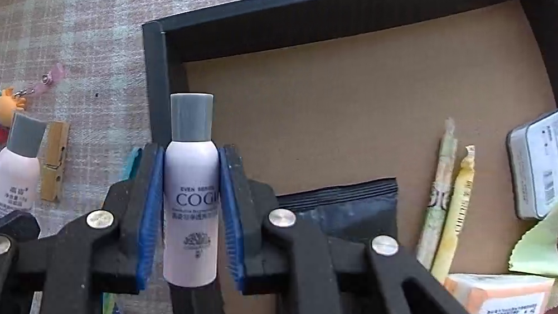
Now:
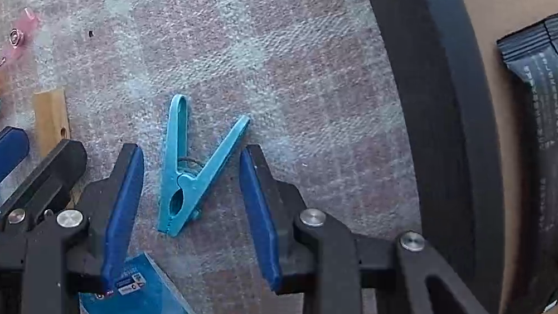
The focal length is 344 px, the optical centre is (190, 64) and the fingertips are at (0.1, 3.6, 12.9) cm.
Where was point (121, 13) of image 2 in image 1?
[118, 88]
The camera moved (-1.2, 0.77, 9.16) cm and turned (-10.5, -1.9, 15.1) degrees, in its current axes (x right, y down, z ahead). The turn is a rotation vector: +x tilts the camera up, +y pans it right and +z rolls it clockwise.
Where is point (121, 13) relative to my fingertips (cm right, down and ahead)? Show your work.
In image 1: (118, 88)
Lens distortion: too large to triangulate
Estimated depth ≈ 14.8 cm
Right of the camera = (x − centre x) × depth / focal length = (121 − 190) × 14.8 / 344 = -3.0 cm
Down from the camera = (y − centre y) × depth / focal length = (13 − 64) × 14.8 / 344 = -2.2 cm
Offset = (right, down, depth) − fingertips = (-3.0, -2.2, 14.8) − (0.1, 3.6, 12.9) = (-3.1, -5.8, 1.9) cm
Between the fingers? no
